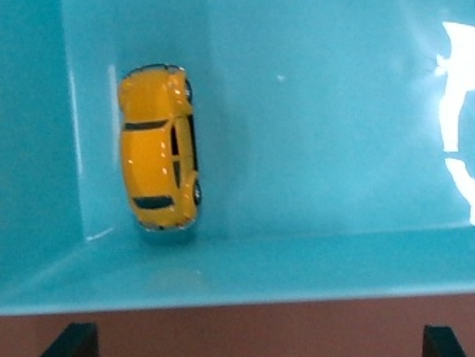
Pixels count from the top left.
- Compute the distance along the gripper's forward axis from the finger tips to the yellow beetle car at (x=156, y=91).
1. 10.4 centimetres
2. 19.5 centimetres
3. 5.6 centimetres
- 2.
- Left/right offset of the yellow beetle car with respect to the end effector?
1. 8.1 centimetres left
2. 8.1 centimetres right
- 1.
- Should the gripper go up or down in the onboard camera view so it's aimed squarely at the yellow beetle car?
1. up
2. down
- 1.
